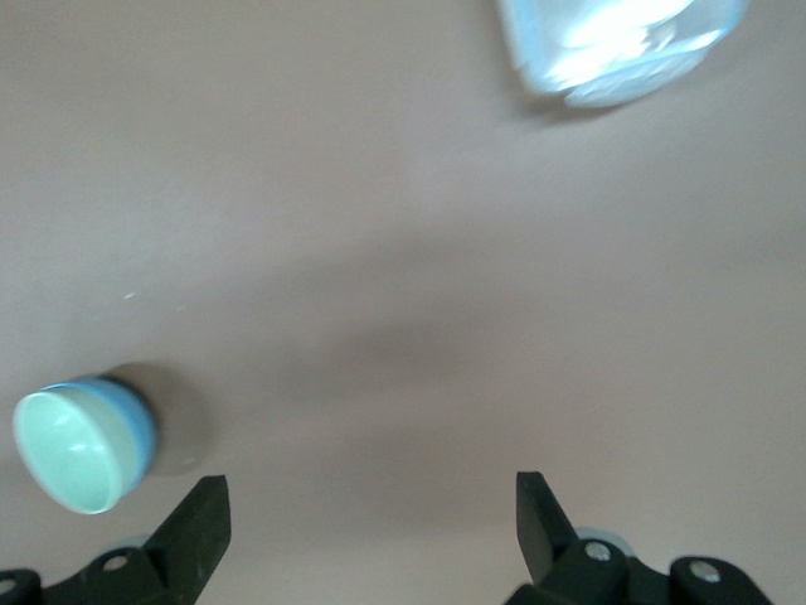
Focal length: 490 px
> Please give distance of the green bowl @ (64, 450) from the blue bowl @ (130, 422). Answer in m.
0.092
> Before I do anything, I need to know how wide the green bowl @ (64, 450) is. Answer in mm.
132
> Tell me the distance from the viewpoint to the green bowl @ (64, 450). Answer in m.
0.507
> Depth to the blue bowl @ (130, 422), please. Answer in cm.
48.5
